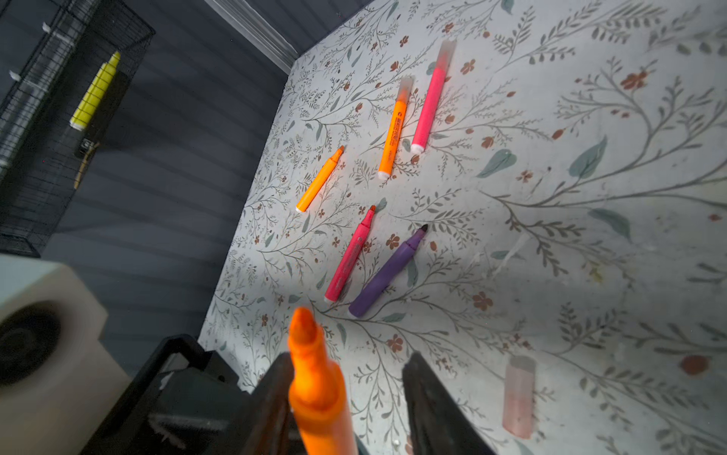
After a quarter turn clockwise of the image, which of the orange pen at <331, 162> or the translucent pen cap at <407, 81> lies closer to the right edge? The translucent pen cap.
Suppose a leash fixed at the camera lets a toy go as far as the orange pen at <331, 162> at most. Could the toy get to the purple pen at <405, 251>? Yes.
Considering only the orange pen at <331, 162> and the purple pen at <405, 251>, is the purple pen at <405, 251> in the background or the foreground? The foreground.
